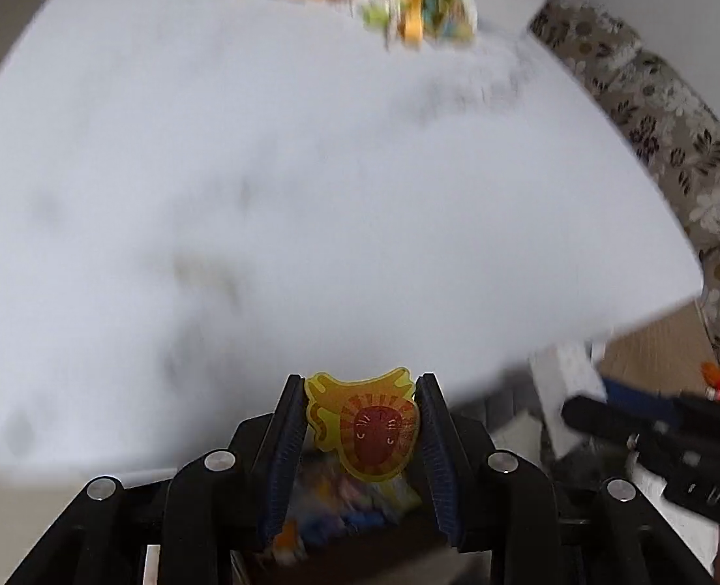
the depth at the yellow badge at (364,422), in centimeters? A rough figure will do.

10 centimeters

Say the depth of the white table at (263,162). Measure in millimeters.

236 millimeters

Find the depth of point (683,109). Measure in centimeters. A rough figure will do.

100 centimeters

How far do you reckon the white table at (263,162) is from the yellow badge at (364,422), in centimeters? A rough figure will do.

19 centimeters

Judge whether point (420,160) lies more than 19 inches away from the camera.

no

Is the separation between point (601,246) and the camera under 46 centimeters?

yes

